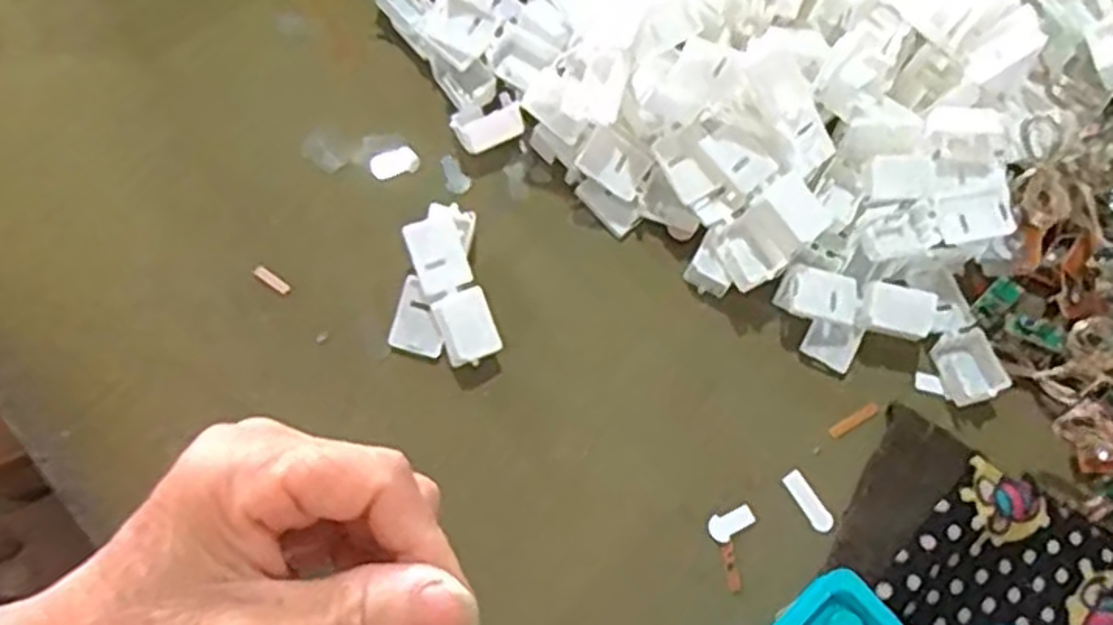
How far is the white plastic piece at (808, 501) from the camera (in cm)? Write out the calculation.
Edges: (787, 473), (829, 531)
Actual size ~ 2.6 cm
Apparent size = sqrt((829 - 787)**2 + (531 - 473)**2) = 72 px
Focal length ~ 890 px
Distance = focal length * actual size / apparent size = 890 * 2.6 / 72 = 32.1 cm
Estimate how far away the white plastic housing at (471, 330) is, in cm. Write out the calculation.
Edges: (450, 293), (477, 363)
Actual size ~ 2.8 cm
Apparent size = sqrt((477 - 450)**2 + (363 - 293)**2) = 75 px
Distance = focal length * actual size / apparent size = 890 * 2.8 / 75 = 33.2 cm
